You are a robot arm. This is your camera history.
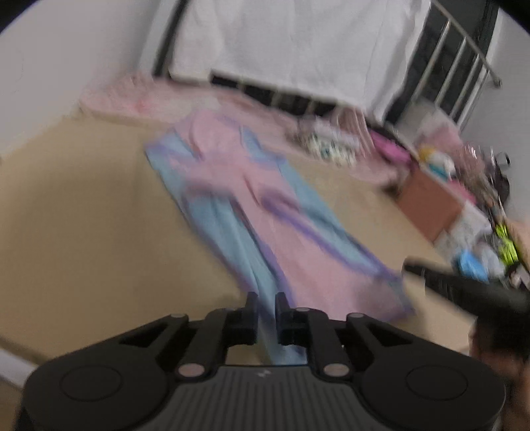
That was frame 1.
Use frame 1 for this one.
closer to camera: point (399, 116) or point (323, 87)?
Point (323, 87).
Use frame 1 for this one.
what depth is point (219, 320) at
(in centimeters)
9.2 cm.
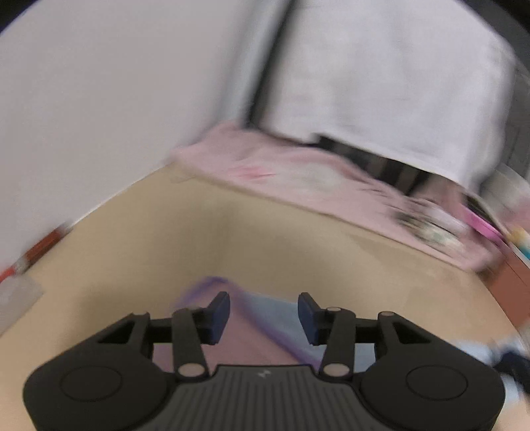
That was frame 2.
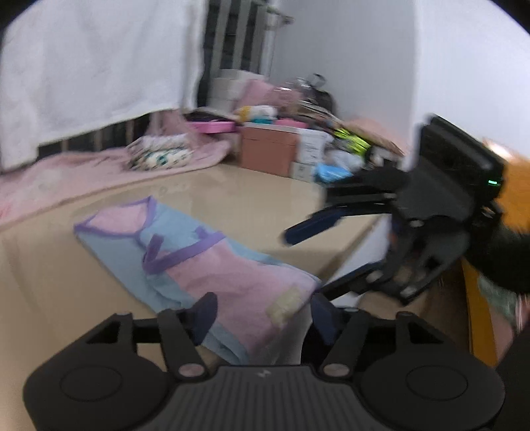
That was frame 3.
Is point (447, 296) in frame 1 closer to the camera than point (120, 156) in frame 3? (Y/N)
Y.
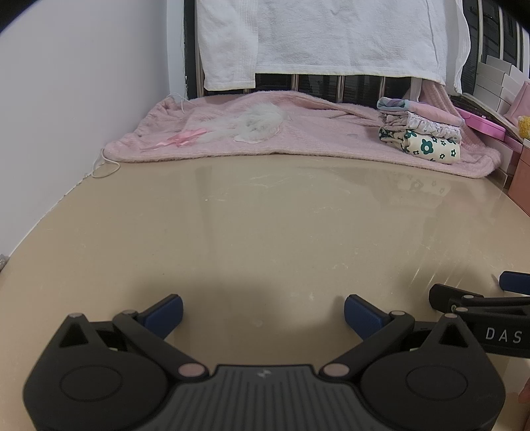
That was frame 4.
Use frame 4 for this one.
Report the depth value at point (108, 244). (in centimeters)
20.4 cm.
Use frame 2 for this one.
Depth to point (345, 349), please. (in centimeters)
7.0 cm.
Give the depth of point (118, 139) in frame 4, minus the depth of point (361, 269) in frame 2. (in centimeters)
6.9 cm.
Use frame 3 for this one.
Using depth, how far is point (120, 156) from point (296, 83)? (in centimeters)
65.5 cm.
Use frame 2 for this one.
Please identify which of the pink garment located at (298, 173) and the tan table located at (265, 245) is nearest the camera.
The tan table.
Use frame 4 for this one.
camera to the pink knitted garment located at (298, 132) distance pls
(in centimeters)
38.9 cm.
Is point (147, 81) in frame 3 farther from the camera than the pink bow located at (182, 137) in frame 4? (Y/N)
Y.
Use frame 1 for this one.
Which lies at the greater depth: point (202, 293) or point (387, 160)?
Point (387, 160).
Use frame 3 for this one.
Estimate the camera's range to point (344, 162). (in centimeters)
73.2 cm.
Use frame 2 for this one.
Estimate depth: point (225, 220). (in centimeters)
33.9 cm.
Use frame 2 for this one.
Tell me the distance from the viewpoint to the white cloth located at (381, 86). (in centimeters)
55.0 cm.
